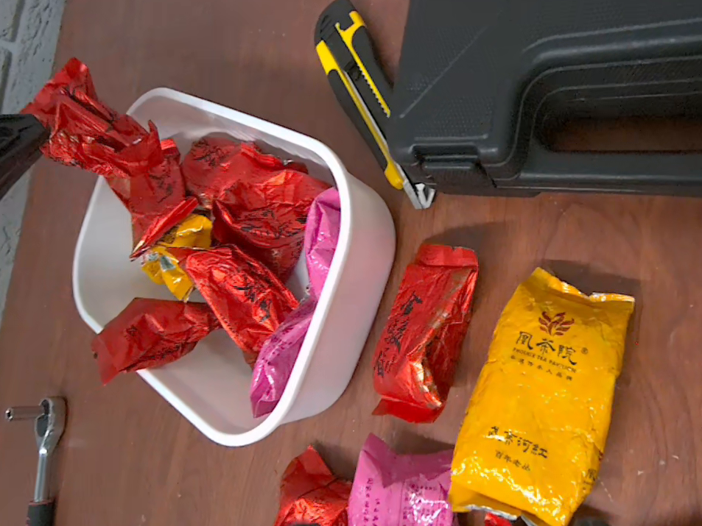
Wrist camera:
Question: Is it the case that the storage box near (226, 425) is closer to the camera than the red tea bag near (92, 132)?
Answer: yes

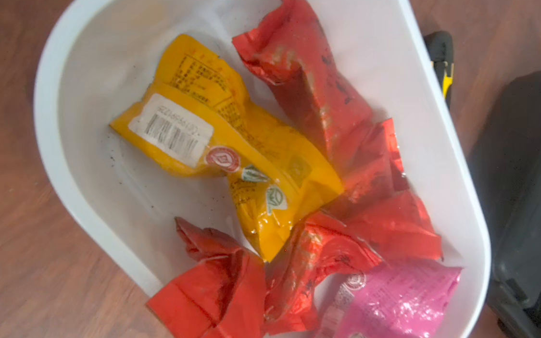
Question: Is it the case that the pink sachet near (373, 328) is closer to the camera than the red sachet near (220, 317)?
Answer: no

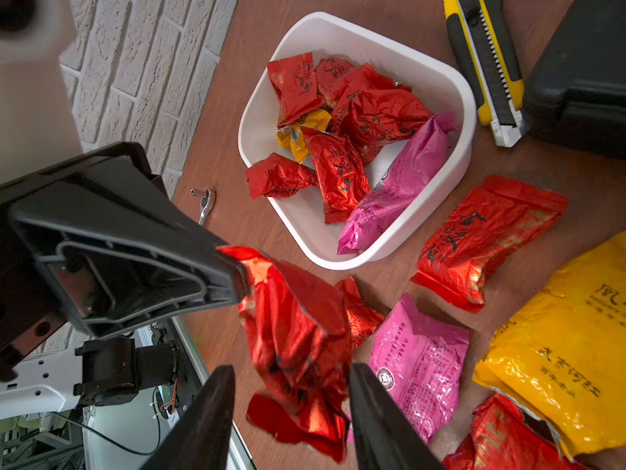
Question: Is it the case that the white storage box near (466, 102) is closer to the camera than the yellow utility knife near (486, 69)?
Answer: yes

